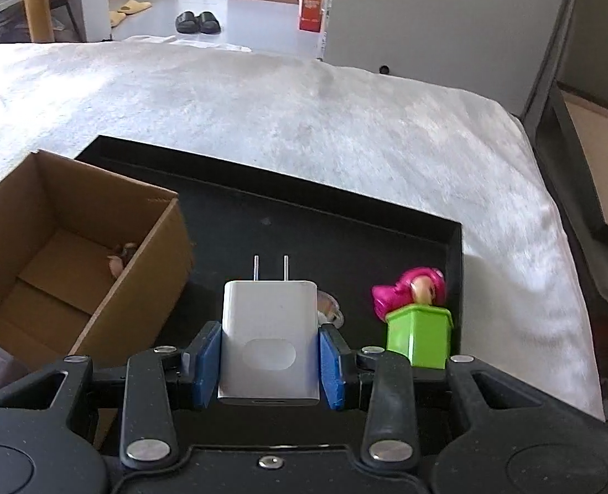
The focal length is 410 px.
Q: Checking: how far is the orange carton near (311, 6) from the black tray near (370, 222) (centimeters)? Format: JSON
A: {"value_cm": 185.5}
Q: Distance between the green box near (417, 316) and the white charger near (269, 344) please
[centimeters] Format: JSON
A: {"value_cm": 18.1}
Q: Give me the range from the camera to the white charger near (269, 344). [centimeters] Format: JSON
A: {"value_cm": 12.5}
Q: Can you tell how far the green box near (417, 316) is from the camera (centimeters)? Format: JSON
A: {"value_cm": 28.0}
